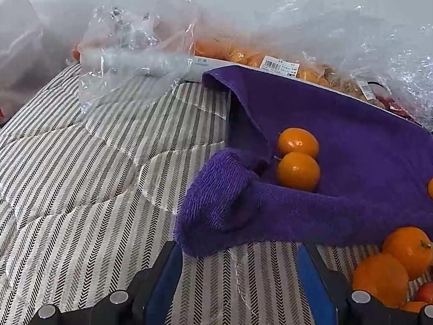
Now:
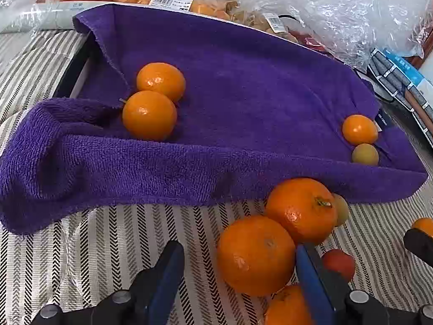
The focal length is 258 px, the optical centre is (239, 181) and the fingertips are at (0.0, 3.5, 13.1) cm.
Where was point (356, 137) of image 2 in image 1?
out of view
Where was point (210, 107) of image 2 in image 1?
[331, 167]
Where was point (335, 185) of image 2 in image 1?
[428, 233]
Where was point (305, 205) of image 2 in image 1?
[414, 245]
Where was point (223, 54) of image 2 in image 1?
[331, 120]
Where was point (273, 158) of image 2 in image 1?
[388, 209]
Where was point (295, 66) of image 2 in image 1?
[386, 132]
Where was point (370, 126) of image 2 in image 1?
out of view
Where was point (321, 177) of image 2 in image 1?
[420, 226]
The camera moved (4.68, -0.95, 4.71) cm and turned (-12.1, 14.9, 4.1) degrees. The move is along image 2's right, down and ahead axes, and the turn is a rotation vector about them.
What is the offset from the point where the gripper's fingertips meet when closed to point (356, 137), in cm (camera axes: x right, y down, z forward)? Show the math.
Same point in image 1: out of view, so can't triangulate
Depth: about 23.2 cm
Right of the camera: about 11.4 cm
Down from the camera: about -4.3 cm
Offset = (right, down, depth) - fingertips = (11.4, -4.3, 23.2) - (0.0, 3.5, 13.1) = (11.4, -7.8, 10.1) cm
Would closing now pinch that exact spot? no
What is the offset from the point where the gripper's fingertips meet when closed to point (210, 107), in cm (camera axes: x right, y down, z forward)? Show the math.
Same point in image 1: (331, 167)
Lens distortion: too large to triangulate
Depth: about 19.8 cm
Right of the camera: about -2.4 cm
Down from the camera: about -5.8 cm
Offset = (right, down, depth) - fingertips = (-2.4, -5.8, 19.8) - (0.0, 3.5, 13.1) = (-2.4, -9.3, 6.7) cm
Would closing now pinch that exact spot? no
